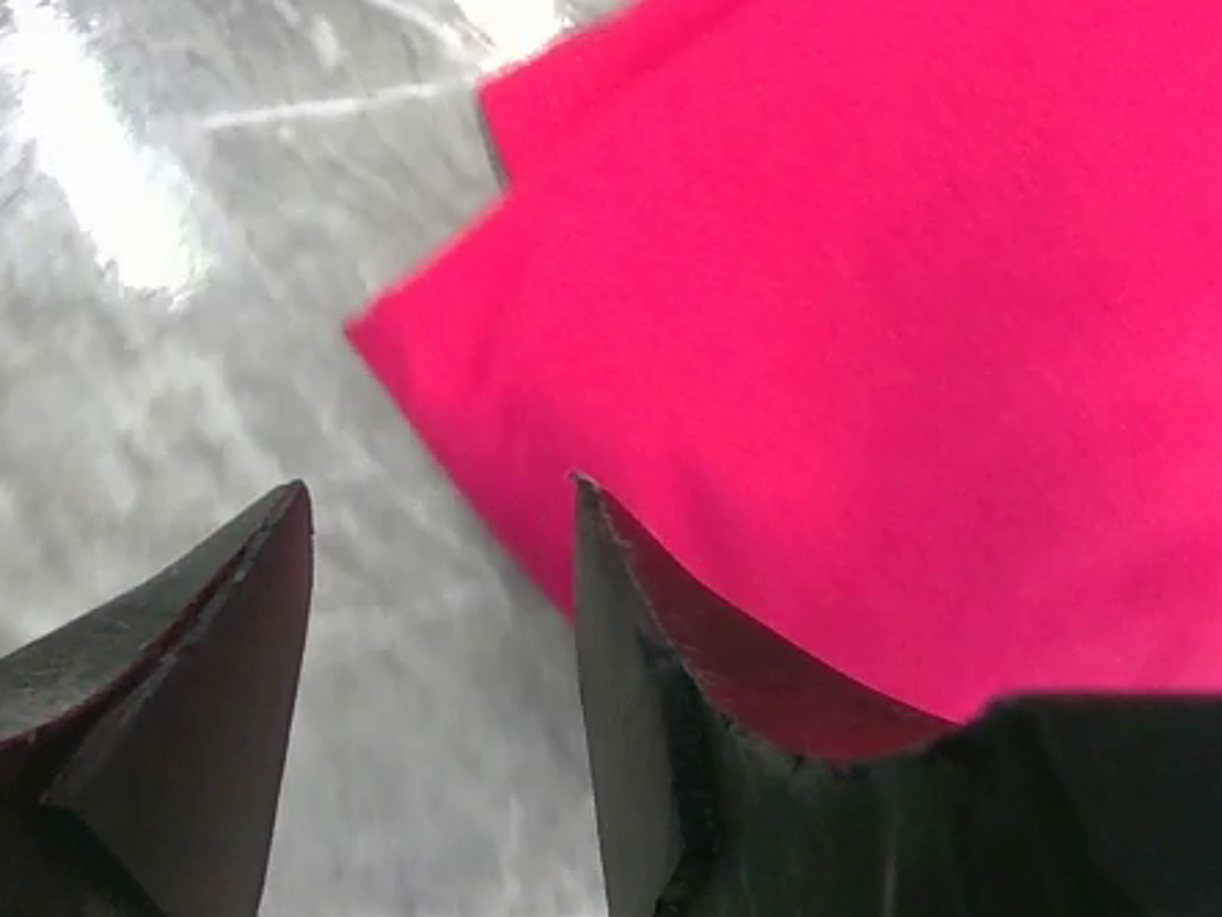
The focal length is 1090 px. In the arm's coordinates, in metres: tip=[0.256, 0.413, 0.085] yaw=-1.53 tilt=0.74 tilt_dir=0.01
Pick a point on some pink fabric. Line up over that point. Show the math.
Pink fabric: at (915, 282)
Spot straight below the gripper: (444, 433)
Error right in the image ≈ 0.084 m
Error up in the image ≈ 0.030 m
Image right, in the arm's axes = (cos(yaw), sin(yaw)) = (cos(-1.53), sin(-1.53)) = (0.041, -0.999)
Image up, in the arm's axes = (-sin(yaw), cos(yaw)) = (0.999, 0.041)
Move = error right × image right + error up × image up = 0.084 × (0.041, -0.999) + 0.030 × (0.999, 0.041) = (0.033, -0.083) m
Goal = tip + move = (0.256, 0.413) + (0.033, -0.083) = (0.289, 0.330) m
Length of the move = √(0.033² + (-0.083)²) = 0.089 m
Lined up before moving (within 0.02 m)? 0.089 ≥ 0.02, so no
